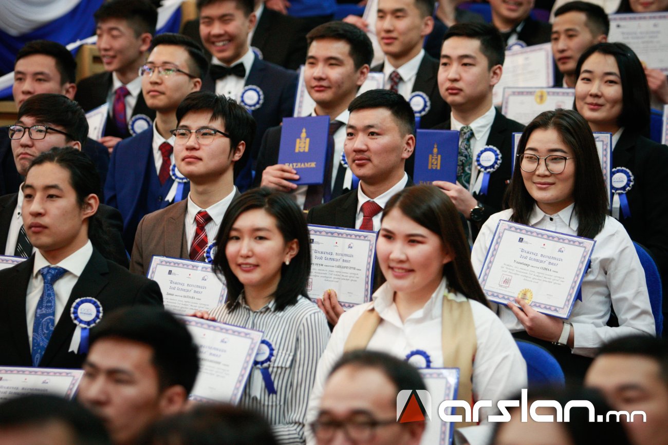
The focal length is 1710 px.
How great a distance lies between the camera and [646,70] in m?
12.3

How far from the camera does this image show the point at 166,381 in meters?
5.36

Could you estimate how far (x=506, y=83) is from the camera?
12969mm

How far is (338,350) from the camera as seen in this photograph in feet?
21.1

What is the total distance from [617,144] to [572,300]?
2.57 meters

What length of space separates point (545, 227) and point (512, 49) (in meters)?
5.81

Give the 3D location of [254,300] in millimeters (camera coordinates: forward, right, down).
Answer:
(7305, -340, 331)

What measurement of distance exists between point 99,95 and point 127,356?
8.53 meters

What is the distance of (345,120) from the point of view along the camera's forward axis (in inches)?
436

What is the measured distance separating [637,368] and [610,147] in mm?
4200

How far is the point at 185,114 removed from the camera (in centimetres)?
963

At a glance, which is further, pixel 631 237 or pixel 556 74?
pixel 556 74

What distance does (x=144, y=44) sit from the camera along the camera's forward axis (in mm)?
14008

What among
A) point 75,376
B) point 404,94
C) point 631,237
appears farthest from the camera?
point 404,94

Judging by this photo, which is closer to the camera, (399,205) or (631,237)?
(399,205)

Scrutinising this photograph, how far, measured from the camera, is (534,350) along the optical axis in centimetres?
652

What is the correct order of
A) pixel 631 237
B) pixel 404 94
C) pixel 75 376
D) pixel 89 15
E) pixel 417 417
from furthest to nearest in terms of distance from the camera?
pixel 89 15 → pixel 404 94 → pixel 631 237 → pixel 75 376 → pixel 417 417

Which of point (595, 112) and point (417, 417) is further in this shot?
point (595, 112)

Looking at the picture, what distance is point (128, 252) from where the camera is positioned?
10.2 meters

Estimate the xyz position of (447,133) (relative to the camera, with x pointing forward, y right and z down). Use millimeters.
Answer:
(9492, 630, -492)

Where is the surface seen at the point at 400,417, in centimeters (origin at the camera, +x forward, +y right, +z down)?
(477, 19, 54)

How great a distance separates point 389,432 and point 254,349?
205 centimetres

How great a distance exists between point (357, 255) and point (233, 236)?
769mm
